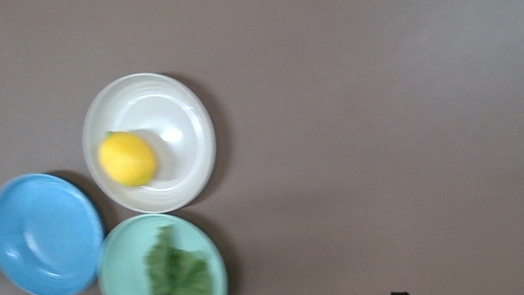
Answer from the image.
> What's the z-distance of the blue plate at [51, 230] from the camera in cm? Tell me briefly.
It's about 57.5 centimetres away.
> Before the grasp: does the lemon fit within a 20 centimetres grip aperture? True or false?
True.
> How far away from the viewer does the lemon sit in cm? Tell me briefly.
Estimated at 48.4 centimetres.
